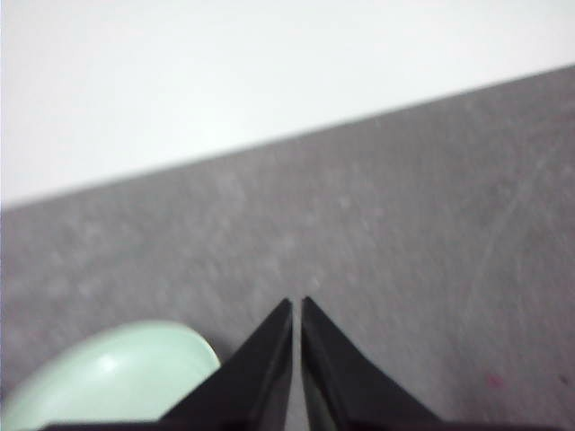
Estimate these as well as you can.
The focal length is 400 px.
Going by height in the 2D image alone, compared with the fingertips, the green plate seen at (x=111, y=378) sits lower.
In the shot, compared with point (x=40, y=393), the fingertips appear higher.
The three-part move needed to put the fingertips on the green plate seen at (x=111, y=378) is 0.151 m left, 0.176 m down and 0.160 m forward.
